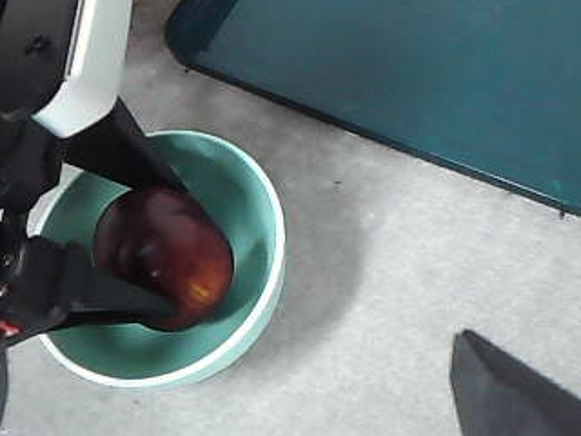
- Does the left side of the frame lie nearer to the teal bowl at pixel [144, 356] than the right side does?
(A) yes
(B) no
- (A)
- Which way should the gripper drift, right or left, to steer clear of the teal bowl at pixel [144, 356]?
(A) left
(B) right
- (B)
